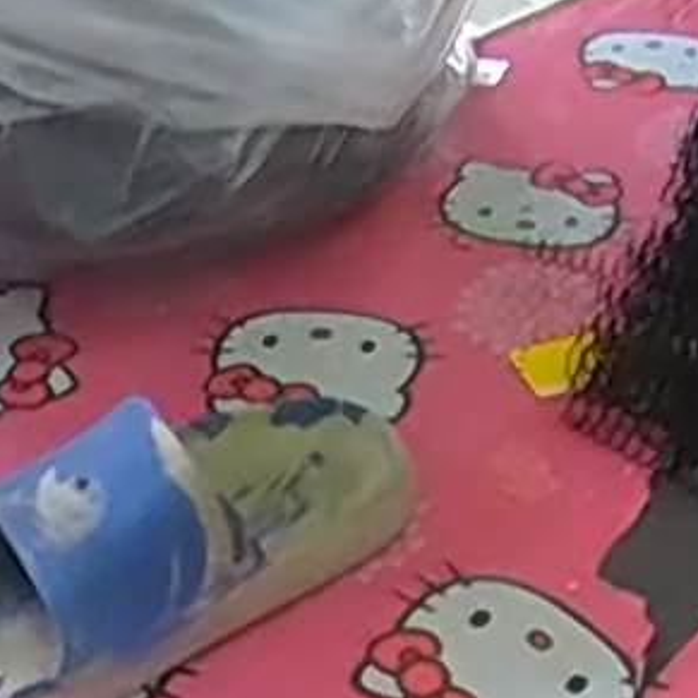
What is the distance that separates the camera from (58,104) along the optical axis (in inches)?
21.89

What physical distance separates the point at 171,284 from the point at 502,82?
0.790 ft

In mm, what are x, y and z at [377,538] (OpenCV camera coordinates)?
(10, 65, 523)

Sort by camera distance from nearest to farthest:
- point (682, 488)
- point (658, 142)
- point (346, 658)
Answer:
point (346, 658) → point (682, 488) → point (658, 142)

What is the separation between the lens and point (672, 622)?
0.500 m

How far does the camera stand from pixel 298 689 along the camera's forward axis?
474 millimetres

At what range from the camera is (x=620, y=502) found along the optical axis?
54.3 cm

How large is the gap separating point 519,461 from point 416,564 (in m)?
0.068

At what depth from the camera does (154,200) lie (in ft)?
1.876

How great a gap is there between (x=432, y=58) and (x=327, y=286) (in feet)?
0.355

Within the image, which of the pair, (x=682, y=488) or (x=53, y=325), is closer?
(x=682, y=488)

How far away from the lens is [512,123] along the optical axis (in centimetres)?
75.8

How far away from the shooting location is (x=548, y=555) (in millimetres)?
522

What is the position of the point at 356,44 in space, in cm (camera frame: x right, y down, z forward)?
(0.3, -11.5, 57.6)

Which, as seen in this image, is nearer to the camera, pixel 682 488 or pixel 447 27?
pixel 682 488

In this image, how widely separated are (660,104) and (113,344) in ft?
1.083

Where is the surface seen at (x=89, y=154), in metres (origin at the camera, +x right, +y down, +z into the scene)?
(-0.095, -0.071, 0.560)

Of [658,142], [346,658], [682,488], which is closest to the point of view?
[346,658]

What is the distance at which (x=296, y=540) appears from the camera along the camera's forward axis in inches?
20.19

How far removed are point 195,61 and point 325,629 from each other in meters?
0.210

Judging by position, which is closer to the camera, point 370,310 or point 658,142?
point 370,310

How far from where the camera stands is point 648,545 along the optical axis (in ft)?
1.729

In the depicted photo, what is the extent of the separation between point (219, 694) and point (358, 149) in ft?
0.844
